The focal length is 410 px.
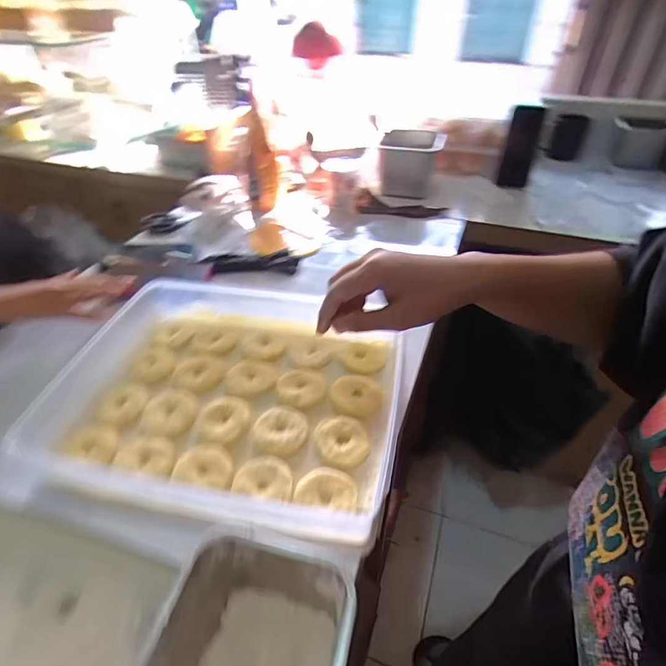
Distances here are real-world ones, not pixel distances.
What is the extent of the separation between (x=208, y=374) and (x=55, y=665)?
28.9 centimetres

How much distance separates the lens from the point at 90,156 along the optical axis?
122.3 centimetres

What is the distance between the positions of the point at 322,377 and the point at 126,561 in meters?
0.267

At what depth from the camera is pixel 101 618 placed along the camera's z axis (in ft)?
1.063

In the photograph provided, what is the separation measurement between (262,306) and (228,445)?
205 mm

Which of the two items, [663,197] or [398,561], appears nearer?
[663,197]

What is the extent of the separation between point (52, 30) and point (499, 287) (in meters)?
1.609

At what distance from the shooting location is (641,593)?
0.233 m

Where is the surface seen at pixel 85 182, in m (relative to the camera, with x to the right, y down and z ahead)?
(-0.672, -0.409, 1.118)

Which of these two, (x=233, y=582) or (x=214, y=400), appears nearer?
(x=233, y=582)

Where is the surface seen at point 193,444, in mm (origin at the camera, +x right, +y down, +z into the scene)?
(-148, 118, 433)

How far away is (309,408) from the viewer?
46.9cm

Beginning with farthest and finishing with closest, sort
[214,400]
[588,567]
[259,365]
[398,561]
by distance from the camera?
[398,561] → [259,365] → [214,400] → [588,567]

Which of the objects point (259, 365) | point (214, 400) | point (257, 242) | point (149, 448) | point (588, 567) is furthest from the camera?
point (257, 242)

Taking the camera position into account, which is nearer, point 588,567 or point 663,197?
point 588,567

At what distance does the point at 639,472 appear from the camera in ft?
0.896

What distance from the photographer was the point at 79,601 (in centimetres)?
33.3

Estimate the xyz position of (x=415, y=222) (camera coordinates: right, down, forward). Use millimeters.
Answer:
(169, -229, 853)

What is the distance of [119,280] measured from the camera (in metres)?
0.597

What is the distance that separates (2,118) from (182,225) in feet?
3.241

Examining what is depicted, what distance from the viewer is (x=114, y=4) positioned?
1.222 m

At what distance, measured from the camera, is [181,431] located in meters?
0.446

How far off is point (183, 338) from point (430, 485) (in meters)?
0.923
